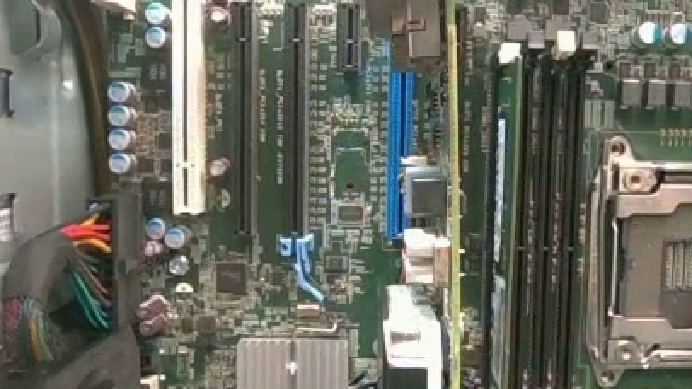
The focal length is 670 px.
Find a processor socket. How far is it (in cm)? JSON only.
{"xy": [679, 278], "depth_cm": 27.2}
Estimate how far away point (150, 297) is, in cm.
26.8
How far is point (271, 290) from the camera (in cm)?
27.1
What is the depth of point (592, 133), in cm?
26.9
